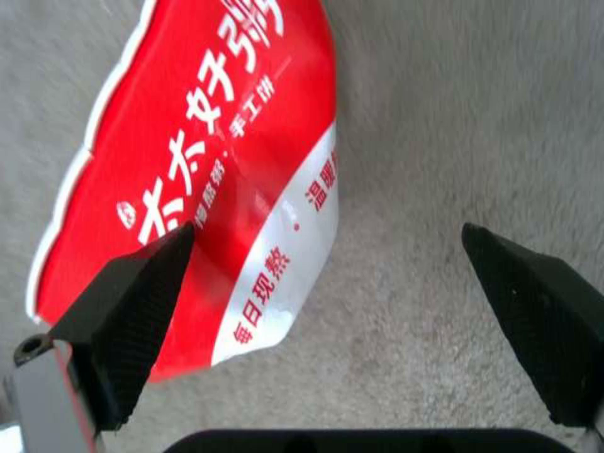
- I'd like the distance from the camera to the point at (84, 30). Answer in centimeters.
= 17.3
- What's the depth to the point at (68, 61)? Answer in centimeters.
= 17.5
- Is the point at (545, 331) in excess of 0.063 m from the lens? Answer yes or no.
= Yes
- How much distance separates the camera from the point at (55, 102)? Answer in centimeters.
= 17.7
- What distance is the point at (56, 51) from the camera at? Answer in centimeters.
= 17.5
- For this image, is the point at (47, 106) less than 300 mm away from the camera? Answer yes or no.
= Yes
